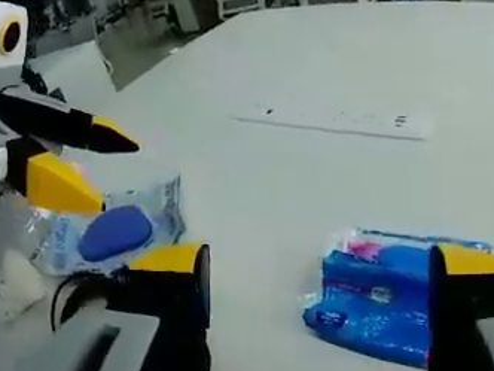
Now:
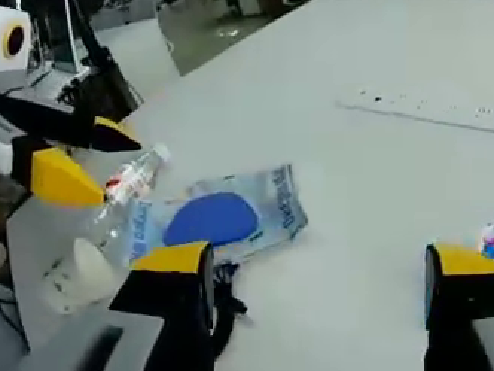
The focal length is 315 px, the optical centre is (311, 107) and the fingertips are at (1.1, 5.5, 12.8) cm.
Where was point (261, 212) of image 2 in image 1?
[154, 221]
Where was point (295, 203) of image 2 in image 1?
[177, 212]
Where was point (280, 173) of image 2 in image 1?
[171, 185]
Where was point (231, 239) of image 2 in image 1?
[130, 246]
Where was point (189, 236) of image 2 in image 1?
[99, 244]
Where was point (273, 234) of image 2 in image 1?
[161, 241]
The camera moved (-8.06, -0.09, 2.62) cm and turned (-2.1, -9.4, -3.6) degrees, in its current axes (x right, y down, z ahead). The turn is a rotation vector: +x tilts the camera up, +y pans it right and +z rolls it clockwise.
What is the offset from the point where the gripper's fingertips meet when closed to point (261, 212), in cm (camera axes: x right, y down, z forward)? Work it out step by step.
Match in image 1: (154, 221)
Lens distortion: too large to triangulate
Estimated depth ≈ 31.2 cm
Right of the camera ≈ -5.2 cm
Down from the camera ≈ 10.9 cm
Offset = (right, down, depth) - fingertips = (-5.2, 10.9, 31.2) - (1.1, 5.5, 12.8) = (-6.3, 5.4, 18.4) cm
Would the fingertips close on that exact spot? no
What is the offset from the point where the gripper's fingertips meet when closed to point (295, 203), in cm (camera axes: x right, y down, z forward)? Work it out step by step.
Match in image 1: (177, 212)
Lens distortion: too large to triangulate
Estimated depth ≈ 29.3 cm
Right of the camera ≈ -1.5 cm
Down from the camera ≈ 9.3 cm
Offset = (right, down, depth) - fingertips = (-1.5, 9.3, 29.3) - (1.1, 5.5, 12.8) = (-2.6, 3.8, 16.5) cm
Would the fingertips close on that exact spot? no
